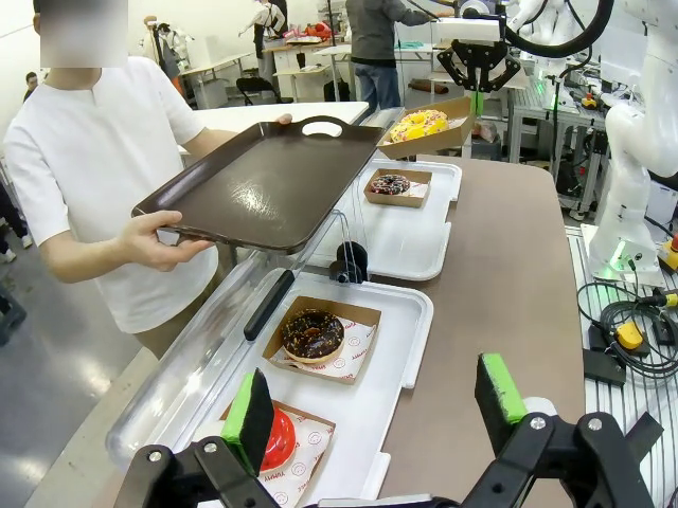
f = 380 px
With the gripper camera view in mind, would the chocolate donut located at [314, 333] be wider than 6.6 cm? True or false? True.
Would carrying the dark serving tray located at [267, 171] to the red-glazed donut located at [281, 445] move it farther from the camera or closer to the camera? closer
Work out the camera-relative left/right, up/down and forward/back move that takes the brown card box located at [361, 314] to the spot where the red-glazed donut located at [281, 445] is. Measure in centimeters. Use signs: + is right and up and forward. [-10.4, -13.5, -17.1]
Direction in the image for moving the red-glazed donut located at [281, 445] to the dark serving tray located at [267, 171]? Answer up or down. up
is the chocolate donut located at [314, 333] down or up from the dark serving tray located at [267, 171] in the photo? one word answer down
